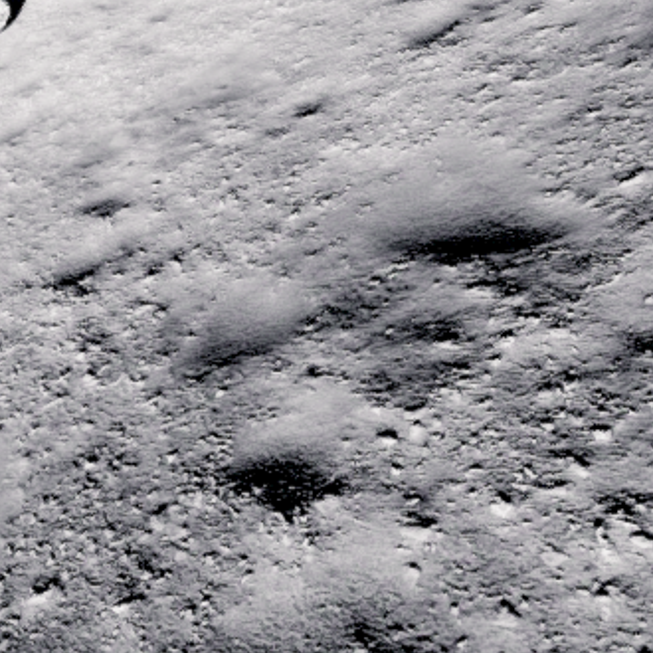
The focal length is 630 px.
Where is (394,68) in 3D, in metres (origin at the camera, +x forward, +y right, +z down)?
(6.14, 0.61, -2.47)

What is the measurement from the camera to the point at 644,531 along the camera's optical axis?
2638 mm

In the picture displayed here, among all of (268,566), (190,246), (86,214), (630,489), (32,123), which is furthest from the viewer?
(32,123)

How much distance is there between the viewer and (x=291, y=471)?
3.37 metres

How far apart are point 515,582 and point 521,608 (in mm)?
101

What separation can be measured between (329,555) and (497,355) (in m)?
1.35

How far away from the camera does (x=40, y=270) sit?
230 inches

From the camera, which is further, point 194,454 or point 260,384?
point 260,384

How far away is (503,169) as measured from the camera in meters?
4.57

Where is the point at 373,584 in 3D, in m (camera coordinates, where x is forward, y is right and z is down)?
(2.80, 0.18, 1.10)

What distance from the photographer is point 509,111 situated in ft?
16.6

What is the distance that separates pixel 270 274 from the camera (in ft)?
15.6

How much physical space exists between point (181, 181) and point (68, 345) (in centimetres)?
212

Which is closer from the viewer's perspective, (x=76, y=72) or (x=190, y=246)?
(x=190, y=246)

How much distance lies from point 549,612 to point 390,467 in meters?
0.92

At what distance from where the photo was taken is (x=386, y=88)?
5.96 metres

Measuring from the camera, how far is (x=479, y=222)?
427cm

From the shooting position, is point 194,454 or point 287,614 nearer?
point 287,614

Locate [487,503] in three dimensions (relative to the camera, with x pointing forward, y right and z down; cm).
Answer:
(291, 67, 77)

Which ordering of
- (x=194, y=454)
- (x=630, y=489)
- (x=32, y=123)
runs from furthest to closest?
(x=32, y=123) → (x=194, y=454) → (x=630, y=489)

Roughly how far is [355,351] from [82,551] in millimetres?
1946

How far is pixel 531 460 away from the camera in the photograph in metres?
3.00

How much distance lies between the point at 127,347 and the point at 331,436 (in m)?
2.05
